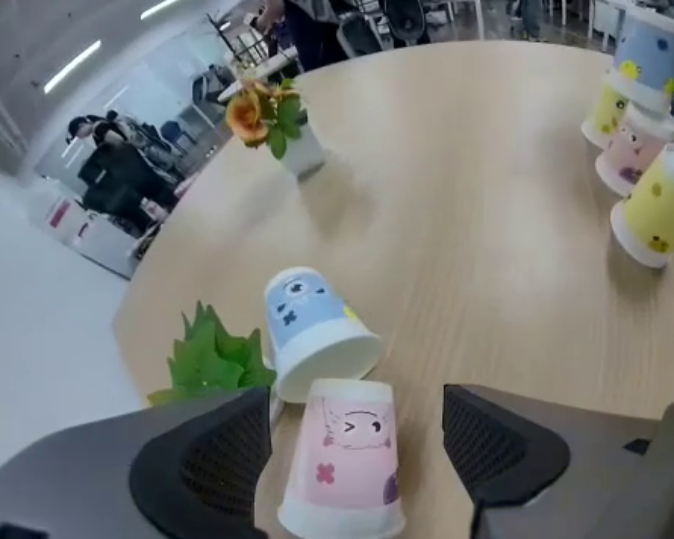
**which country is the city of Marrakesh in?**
Morocco

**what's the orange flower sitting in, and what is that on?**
The orange flower is in a small white pot on the wooden table.

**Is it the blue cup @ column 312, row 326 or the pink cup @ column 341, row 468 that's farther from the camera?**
blue cup

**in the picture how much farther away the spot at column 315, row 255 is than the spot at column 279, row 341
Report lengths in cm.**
11.3

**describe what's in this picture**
A robot gripper is over a light wood table with cartoon-face paper cups and small potted plants, with an office-like room in the background.

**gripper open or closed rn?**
The gripper is open, with a clear gap between its two fingers.

